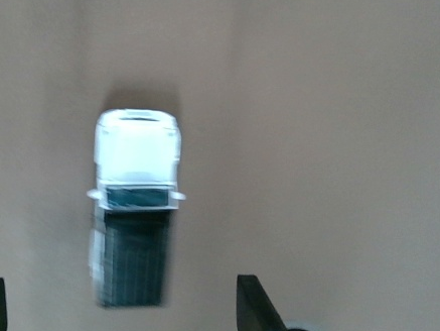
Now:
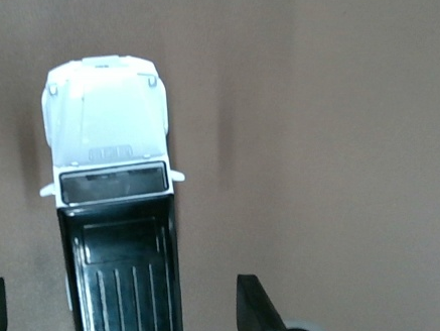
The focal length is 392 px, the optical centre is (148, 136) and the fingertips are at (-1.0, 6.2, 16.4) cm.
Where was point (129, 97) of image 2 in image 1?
[154, 142]
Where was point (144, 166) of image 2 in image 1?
[158, 187]
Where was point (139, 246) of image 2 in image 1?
[148, 238]
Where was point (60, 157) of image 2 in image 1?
[106, 174]
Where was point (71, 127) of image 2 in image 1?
[116, 156]
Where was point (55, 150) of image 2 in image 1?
[103, 169]
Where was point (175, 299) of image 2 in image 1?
[164, 271]
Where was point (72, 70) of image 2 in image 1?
[120, 118]
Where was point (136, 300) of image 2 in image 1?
[141, 269]
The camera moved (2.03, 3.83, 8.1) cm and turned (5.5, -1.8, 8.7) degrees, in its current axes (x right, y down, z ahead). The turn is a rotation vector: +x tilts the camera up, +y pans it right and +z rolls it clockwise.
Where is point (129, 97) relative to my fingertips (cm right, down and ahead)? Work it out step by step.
Same point in image 1: (154, 142)
Lens distortion: small
Corrected for the turn = (154, 142) rotated by (-5.5, 1.8, -8.7) degrees = (170, 178)
Shift in y = 178 - 97 = 81 px
Pixels from centre = 178 - 136 = 42 px
Depth = (focal length * move down - pixels from centre * move ahead) / shift = (392 * 3.83 - 42 * 8.1) / 81 = (1501.36 - 340.2) / 81 = 1161.16 / 81 = 14.3 cm
Right of the camera = (x - centre x) * depth / focal length = (129 - 148) * 14.3 / 392 = -0.7 cm
Down from the camera = (y - centre y) * depth / focal length = (97 - 136) * 14.3 / 392 = -1.4 cm
From the fingertips = (right, down, depth) - fingertips = (-0.7, -1.4, 14.3) - (-1.0, 6.2, 16.4) = (0.3, -7.6, -2.1) cm
Between the fingers? no
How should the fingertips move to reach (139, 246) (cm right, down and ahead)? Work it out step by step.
Same point in image 1: (148, 238)
Lens distortion: small
Corrected for the turn = (148, 238) rotated by (-5.5, 1.8, -8.7) degrees = (179, 277)
Shift in x = 179 - 139 = 40 px
Pixels from centre = 179 - 148 = 31 px
Depth = (focal length * move right - pixels from centre * move ahead) / shift = (392 * 2.03 - 31 * 8.1) / 40 = (795.76 - 251.1) / 40 = 544.66 / 40 = 13.6 cm
Right of the camera = (x - centre x) * depth / focal length = (139 - 148) * 13.6 / 392 = -0.3 cm
Down from the camera = (y - centre y) * depth / focal length = (246 - 136) * 13.6 / 392 = 3.8 cm
From the fingertips = (right, down, depth) - fingertips = (-0.3, 3.8, 13.6) - (-1.0, 6.2, 16.4) = (0.7, -2.4, -2.8) cm
Between the fingers? no
